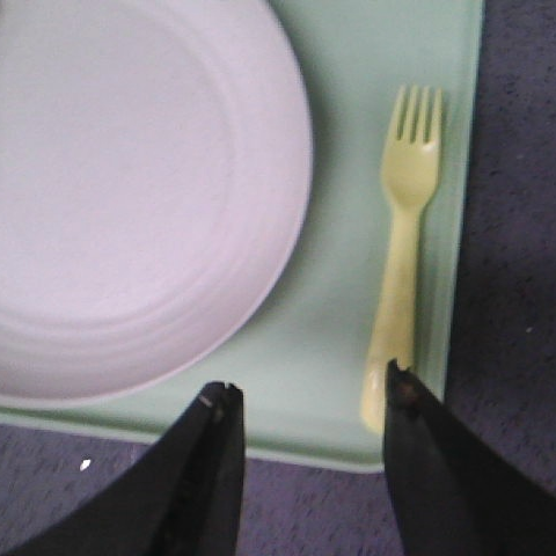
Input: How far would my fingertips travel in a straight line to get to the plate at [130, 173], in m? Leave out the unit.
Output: 0.185
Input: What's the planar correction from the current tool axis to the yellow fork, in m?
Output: 0.046 to the right and 0.022 up
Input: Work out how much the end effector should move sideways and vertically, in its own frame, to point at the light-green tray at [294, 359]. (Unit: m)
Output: 0.006 to the left and 0.063 down
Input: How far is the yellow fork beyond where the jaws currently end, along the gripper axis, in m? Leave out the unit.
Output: 0.161
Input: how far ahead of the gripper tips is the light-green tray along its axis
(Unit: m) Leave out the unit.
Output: 0.133
